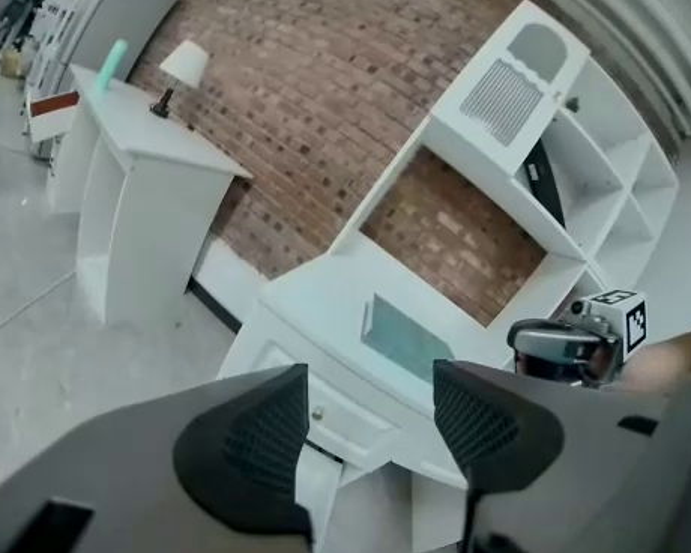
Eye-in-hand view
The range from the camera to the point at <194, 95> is 94.0cm.
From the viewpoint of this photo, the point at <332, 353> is 35.4cm away.
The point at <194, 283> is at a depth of 119.2cm.
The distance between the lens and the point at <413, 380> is 38.6cm.
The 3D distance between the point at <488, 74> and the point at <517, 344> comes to 72.1cm.
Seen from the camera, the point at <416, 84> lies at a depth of 72.2cm.
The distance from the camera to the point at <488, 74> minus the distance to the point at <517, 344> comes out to 23.2cm.
